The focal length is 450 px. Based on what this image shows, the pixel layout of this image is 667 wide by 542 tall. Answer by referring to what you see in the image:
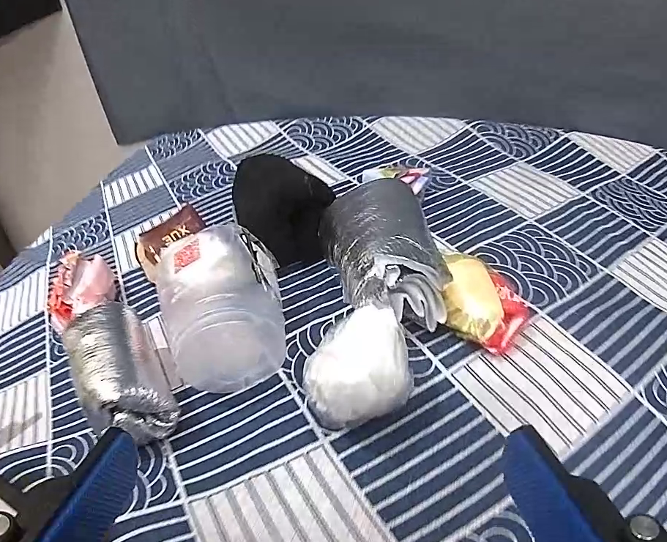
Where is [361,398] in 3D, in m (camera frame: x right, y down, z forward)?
(0.012, 0.053, 0.182)

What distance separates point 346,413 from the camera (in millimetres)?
187

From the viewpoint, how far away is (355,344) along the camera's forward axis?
0.188 meters

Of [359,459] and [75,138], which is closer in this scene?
[359,459]

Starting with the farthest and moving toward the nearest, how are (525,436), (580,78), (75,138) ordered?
(75,138), (580,78), (525,436)

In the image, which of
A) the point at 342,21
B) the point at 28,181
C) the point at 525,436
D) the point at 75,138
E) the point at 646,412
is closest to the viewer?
the point at 525,436

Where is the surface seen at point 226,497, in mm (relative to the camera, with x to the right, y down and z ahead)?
(-50, 105, 187)

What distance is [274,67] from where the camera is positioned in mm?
490

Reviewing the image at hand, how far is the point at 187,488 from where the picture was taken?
19.2 centimetres

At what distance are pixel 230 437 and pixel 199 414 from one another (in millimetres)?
27

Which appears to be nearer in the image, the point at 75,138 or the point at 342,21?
the point at 342,21

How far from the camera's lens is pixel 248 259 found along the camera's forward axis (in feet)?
0.777

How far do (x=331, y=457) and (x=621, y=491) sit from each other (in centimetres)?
14.2

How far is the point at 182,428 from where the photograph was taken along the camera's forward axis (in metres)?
0.225

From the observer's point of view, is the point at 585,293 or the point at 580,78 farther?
the point at 580,78

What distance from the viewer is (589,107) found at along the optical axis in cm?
39.7

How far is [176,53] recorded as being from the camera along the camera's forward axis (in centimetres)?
51.0

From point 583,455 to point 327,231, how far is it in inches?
7.44

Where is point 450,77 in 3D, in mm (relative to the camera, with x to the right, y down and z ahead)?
(124, -207, 435)

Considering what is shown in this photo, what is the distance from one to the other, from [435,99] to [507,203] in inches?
6.87

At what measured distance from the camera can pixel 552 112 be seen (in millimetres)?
418

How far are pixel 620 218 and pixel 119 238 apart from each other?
45.1 centimetres

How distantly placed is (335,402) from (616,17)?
0.436 meters
